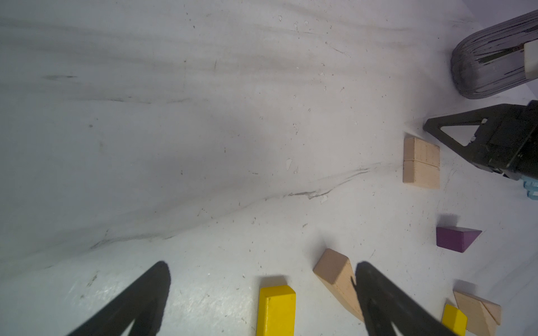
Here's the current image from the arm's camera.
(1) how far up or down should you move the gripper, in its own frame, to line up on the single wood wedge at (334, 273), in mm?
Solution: Just 70mm down.
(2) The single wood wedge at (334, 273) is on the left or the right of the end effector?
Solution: Looks like right.
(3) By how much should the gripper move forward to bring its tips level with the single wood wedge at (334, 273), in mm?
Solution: Roughly 49mm ahead of the tips.
